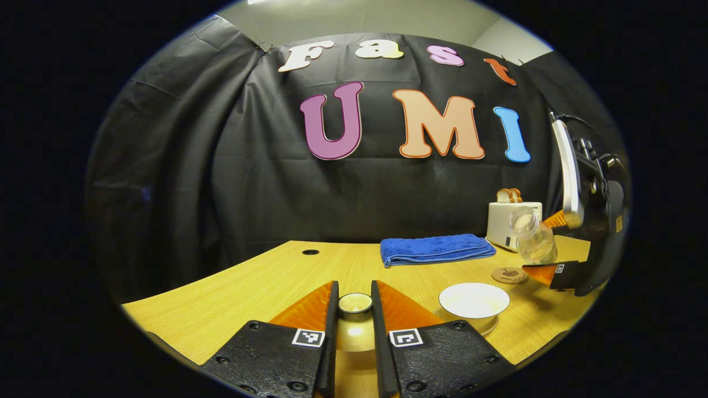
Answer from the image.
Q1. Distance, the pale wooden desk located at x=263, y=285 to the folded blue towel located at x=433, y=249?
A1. Best guess: 450 millimetres.

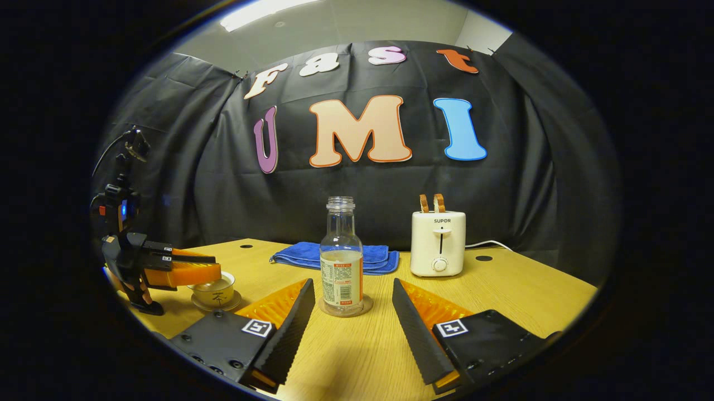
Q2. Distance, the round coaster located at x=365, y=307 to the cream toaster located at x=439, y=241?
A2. Best guess: 208 millimetres.

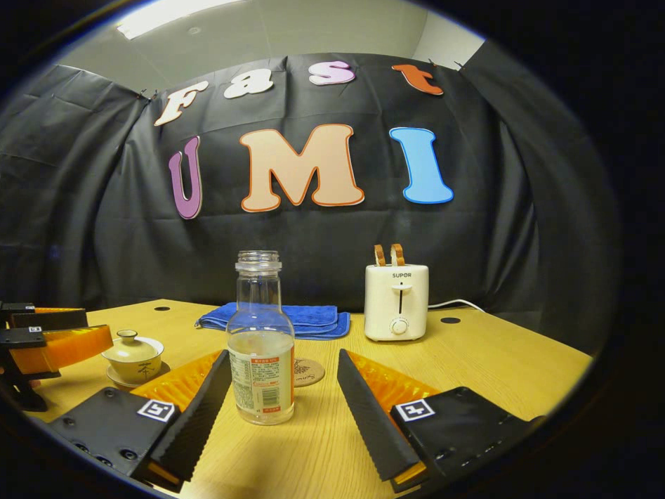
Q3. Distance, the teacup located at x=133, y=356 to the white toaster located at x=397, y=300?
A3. Best guess: 420 millimetres.

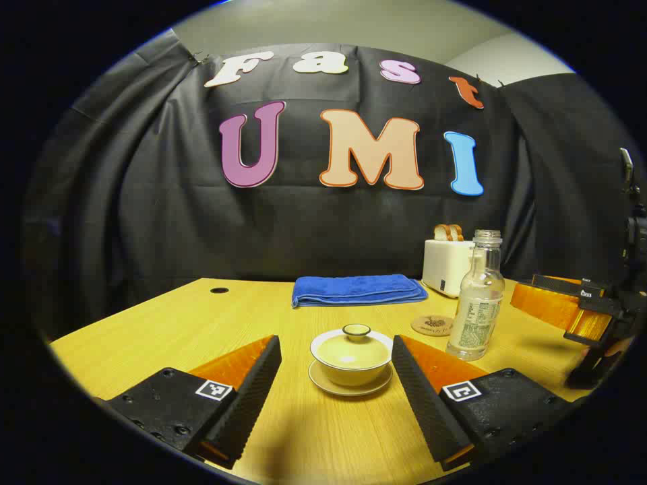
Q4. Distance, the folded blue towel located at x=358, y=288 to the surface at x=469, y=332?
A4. Best guess: 372 millimetres.

